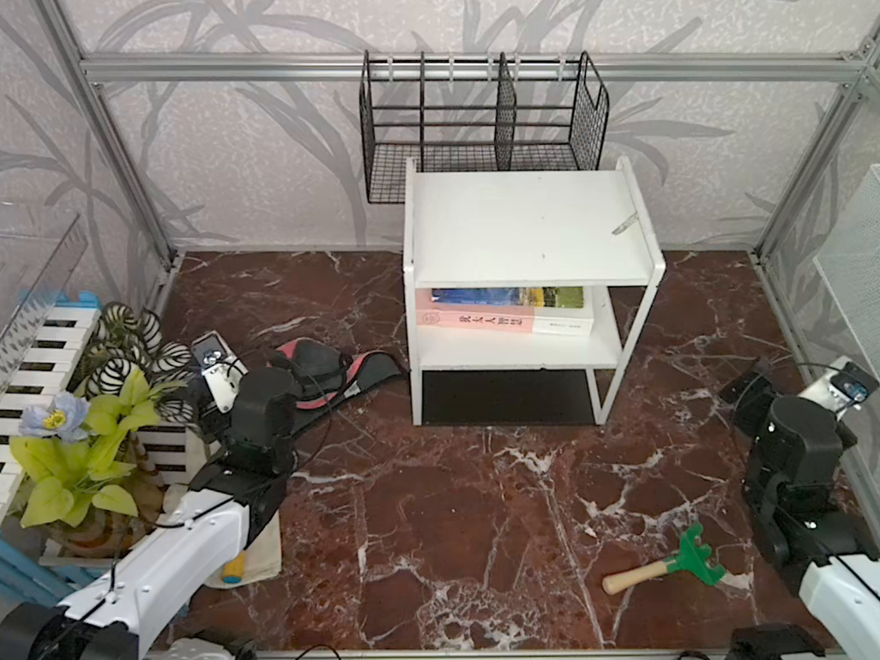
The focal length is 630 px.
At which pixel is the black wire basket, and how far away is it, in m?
(432, 108), 1.044 m
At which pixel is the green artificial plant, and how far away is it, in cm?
(68, 447), 72.5 cm
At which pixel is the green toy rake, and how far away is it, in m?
(694, 558), 0.861 m
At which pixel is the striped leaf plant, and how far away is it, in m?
(123, 343), 0.782 m
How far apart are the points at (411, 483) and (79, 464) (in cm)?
43.6
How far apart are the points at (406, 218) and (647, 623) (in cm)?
60.0
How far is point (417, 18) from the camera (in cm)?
93.0
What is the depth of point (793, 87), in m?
1.01
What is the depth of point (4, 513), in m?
0.63
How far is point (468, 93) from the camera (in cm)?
102.8
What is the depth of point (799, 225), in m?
1.18
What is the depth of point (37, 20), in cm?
88.5
